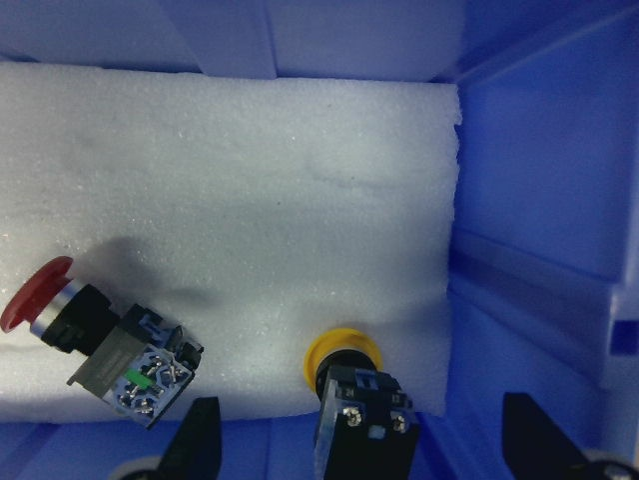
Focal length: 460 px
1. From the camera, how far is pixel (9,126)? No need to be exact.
21 centimetres
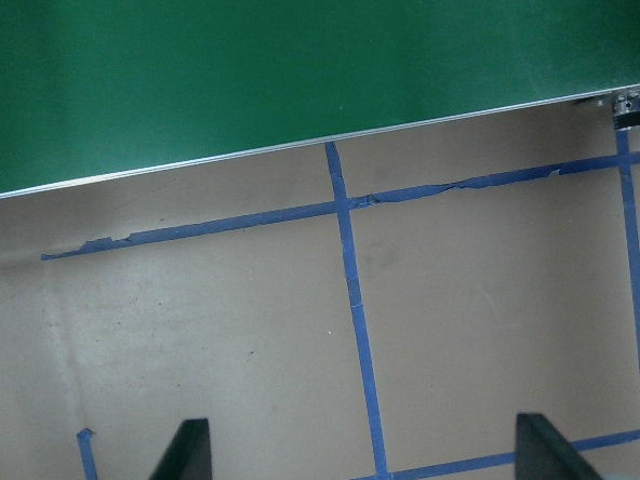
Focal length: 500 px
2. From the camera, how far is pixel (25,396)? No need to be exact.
43 centimetres
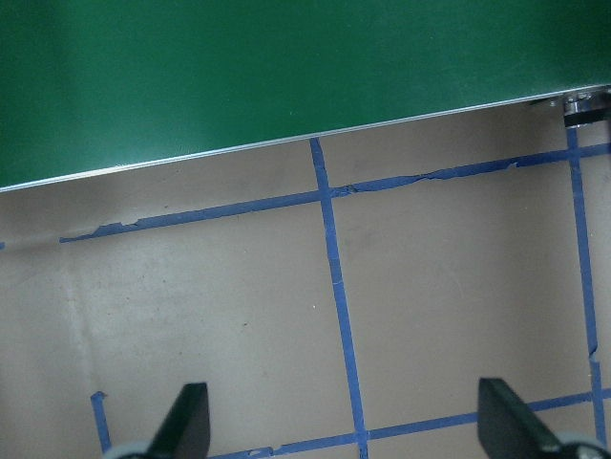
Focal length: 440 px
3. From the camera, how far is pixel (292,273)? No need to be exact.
43 centimetres
